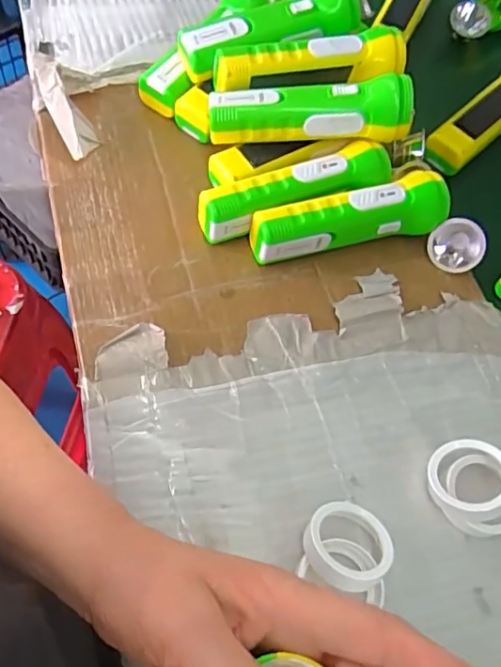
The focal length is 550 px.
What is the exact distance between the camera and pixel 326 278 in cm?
44.5

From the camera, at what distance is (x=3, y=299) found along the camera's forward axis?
0.651m

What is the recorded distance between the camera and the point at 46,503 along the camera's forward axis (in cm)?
23.9

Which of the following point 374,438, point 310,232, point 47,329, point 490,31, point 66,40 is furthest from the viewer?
point 47,329

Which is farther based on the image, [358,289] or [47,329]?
[47,329]

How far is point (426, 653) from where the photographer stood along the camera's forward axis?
18.2 centimetres

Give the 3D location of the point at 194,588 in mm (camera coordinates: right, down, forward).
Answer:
(-20, 91, 192)

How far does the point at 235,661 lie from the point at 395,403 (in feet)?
0.837

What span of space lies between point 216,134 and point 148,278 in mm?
128

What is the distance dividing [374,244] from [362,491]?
0.669 ft

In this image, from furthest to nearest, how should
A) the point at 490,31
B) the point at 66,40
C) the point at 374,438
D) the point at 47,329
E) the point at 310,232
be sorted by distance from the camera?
the point at 47,329, the point at 490,31, the point at 66,40, the point at 310,232, the point at 374,438

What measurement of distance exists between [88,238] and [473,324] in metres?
0.308

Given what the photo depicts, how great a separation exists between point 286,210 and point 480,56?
346 mm

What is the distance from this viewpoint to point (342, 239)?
1.440ft

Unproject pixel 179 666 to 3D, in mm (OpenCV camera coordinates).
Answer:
(-23, 109, 174)

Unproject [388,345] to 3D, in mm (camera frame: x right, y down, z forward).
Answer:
(103, 9, 421)

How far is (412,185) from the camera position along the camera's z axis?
0.436 metres

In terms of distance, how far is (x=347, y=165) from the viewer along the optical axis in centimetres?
44.0

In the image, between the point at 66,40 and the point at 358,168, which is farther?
the point at 66,40

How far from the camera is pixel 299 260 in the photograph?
0.449 m

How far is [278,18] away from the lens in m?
0.462

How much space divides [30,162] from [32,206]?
12.0 cm

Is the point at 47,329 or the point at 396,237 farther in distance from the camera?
the point at 47,329
